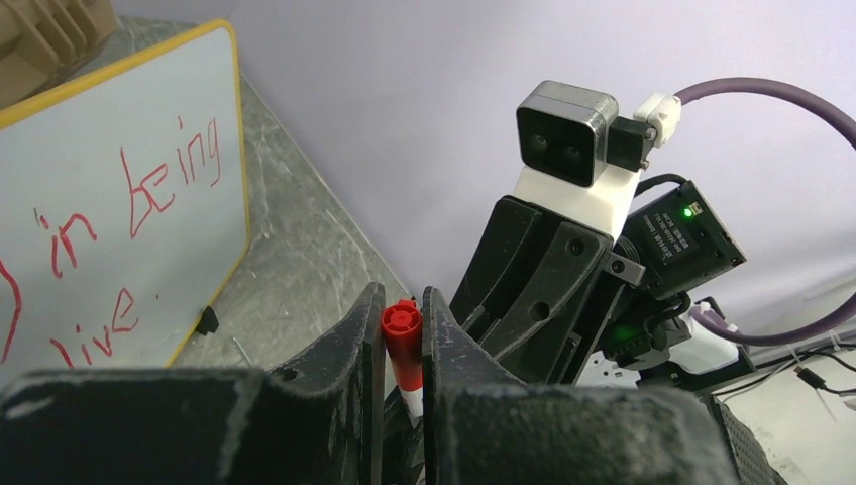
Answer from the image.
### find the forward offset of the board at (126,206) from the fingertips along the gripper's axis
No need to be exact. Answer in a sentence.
The forward distance from the fingertips along the gripper's axis to the board at (126,206) is 13 centimeters.

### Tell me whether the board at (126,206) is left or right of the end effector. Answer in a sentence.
Horizontally, the board at (126,206) is offset from the gripper to the left.

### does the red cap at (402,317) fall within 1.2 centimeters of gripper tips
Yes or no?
no

